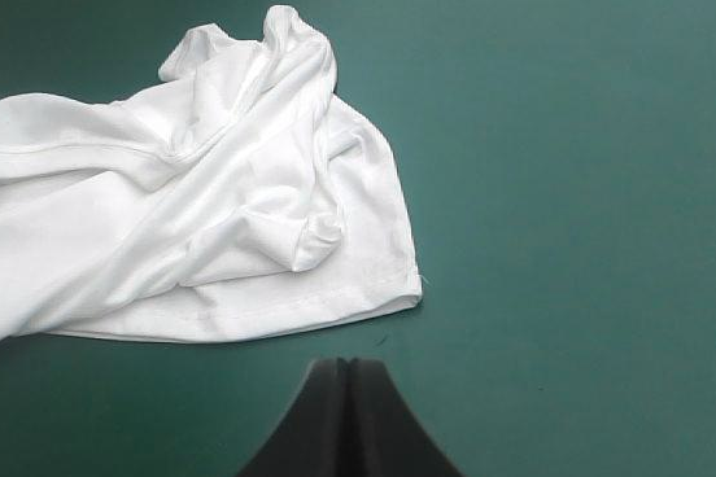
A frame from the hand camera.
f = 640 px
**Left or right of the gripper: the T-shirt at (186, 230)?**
left

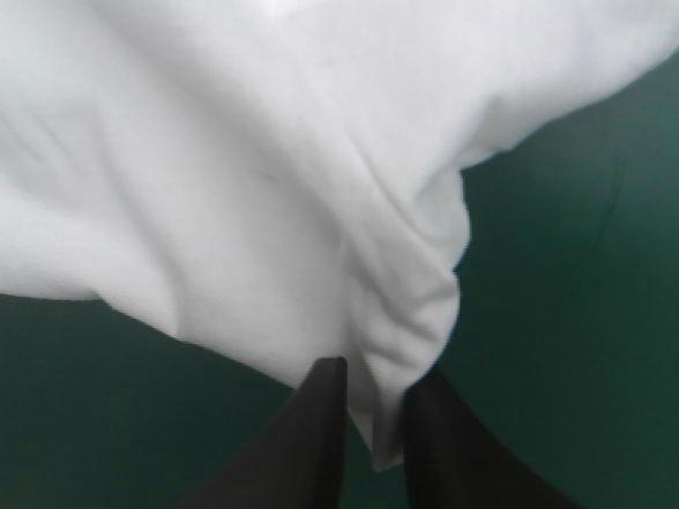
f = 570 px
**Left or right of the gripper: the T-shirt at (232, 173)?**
left

